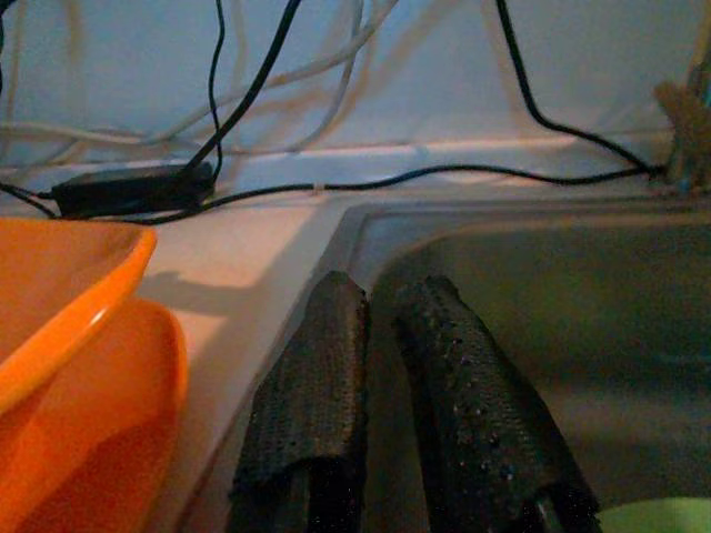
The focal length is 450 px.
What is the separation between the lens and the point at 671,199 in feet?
1.036

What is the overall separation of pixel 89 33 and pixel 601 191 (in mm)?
447

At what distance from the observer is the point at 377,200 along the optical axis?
14.45 inches

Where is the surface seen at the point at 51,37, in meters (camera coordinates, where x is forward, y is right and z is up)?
(0.391, -0.266, 0.198)

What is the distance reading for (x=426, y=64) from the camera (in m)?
0.359

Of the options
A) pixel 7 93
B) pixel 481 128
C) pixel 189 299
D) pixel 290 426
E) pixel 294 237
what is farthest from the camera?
pixel 7 93

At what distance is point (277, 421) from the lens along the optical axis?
61mm

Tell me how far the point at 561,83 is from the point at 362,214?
190mm

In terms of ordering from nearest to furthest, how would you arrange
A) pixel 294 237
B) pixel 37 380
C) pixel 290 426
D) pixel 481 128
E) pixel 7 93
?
pixel 290 426, pixel 37 380, pixel 294 237, pixel 481 128, pixel 7 93

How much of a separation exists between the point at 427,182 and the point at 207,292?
0.723 feet

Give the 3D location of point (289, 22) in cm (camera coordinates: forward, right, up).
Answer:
(29.8, -4.3, 16.1)

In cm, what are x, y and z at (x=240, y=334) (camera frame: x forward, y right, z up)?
(20.7, -5.3, -3.4)

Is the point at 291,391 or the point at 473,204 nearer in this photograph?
the point at 291,391

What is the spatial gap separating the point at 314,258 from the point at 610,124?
0.876 feet

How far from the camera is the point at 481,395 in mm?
62

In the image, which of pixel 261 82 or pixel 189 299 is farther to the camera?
pixel 261 82

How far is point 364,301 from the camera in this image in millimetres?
92

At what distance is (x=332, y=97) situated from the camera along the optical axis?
1.244 feet

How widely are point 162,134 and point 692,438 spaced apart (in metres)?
0.497

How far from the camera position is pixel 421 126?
384 mm

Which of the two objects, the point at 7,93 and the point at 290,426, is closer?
the point at 290,426

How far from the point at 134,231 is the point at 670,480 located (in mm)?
359

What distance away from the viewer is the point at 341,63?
0.336m
